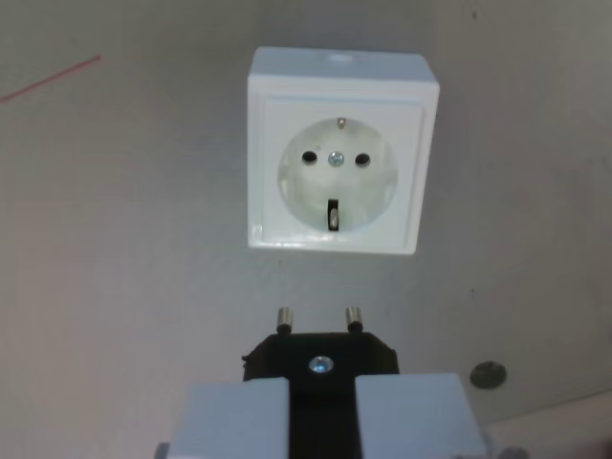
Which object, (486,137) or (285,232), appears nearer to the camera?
(285,232)

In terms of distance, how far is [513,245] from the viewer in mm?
258

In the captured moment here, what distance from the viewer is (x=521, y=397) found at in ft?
0.97

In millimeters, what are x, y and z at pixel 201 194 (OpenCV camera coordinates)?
(-46, -20, 249)

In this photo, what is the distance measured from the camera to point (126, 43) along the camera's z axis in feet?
0.73

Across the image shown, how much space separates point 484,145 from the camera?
238 millimetres

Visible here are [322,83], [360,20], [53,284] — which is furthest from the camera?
[53,284]

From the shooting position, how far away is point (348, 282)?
0.27 m

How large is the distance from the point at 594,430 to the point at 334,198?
0.20 m

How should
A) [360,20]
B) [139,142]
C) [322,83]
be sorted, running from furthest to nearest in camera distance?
[139,142] → [360,20] → [322,83]

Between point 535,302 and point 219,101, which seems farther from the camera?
point 535,302

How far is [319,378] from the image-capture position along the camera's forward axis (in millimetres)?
114

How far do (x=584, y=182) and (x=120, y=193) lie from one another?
19.6 cm

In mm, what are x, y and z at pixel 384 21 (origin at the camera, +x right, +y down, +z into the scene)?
(29, -82, 218)

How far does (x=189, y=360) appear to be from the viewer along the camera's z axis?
0.29 meters

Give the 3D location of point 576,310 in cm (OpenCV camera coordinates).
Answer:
(12.5, 3.2, 27.3)

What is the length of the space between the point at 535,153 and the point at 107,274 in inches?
7.63

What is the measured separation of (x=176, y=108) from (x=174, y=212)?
4.6cm

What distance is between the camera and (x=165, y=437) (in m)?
0.31

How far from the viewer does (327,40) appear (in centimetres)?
22.1

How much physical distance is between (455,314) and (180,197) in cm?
13.8

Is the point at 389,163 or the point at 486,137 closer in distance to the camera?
the point at 389,163

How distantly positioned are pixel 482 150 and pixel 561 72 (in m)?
0.04
